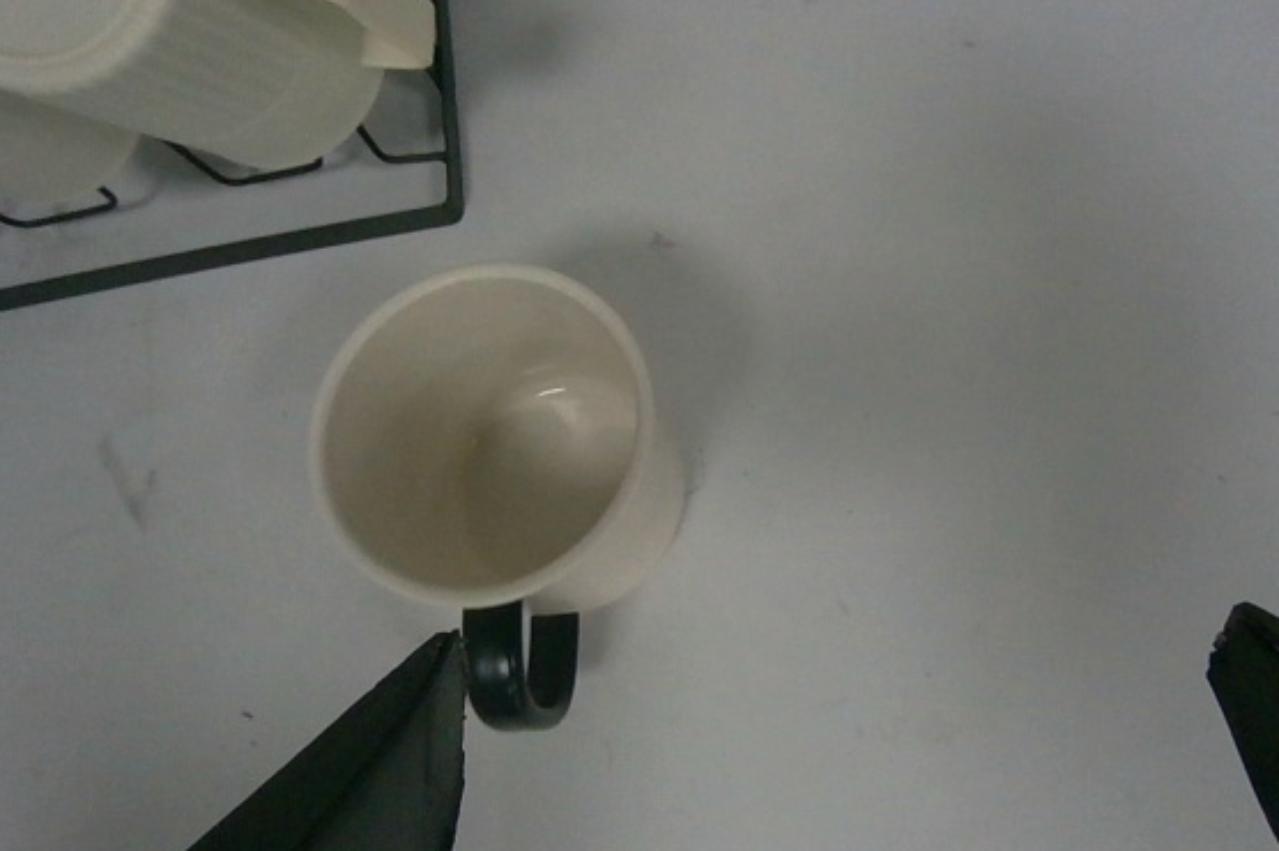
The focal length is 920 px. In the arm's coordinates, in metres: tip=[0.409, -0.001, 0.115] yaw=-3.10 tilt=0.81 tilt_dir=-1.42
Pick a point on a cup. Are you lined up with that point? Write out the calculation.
Cup: pixel (178, 8)
Going straight down, the gripper lands at: (820, 677)
Gap right in the image ≈ -0.141 m
Gap up in the image ≈ 0.143 m
Image right, in the arm's axes = (cos(yaw), sin(yaw)) = (cos(-3.10), sin(-3.10)) = (-0.999, -0.042)
Image up, in the arm's axes = (-sin(yaw), cos(yaw)) = (0.042, -0.999)
Move = gap right * image right + gap up * image up = -0.141 * (-0.999, -0.042) + 0.143 * (0.042, -0.999) = (0.147, -0.137) m
Goal = tip + move = (0.409, -0.001) + (0.147, -0.137) = (0.556, -0.138) m
Length of the move = sqrt(0.147^2 + (-0.137)^2) = 0.201 m
Lined up (within 0.02 m)? 0.201 >= 0.02, so no
